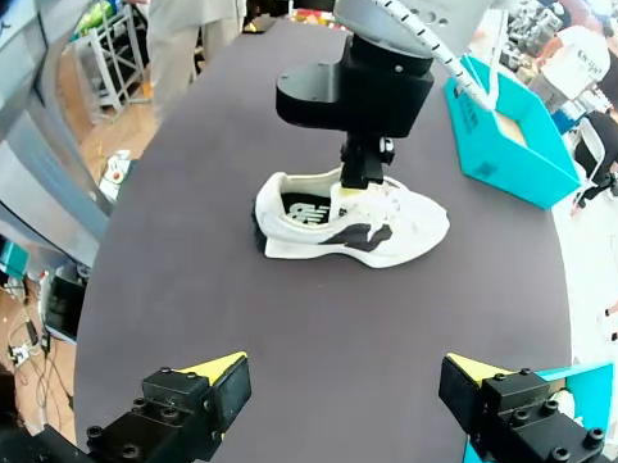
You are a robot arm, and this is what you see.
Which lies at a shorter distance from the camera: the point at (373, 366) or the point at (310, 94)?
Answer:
the point at (310, 94)
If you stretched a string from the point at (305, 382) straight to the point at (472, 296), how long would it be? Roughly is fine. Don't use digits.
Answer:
thirty centimetres
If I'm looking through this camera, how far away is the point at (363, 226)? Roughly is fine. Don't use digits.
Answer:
thirty-three centimetres
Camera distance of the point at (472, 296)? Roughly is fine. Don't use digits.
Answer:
thirty-eight centimetres
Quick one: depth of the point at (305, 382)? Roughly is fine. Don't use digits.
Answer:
thirty-one centimetres
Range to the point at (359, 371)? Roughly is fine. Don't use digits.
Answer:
thirty-two centimetres
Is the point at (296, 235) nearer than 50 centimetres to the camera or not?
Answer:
yes
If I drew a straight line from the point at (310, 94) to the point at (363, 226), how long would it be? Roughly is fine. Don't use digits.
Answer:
eighteen centimetres
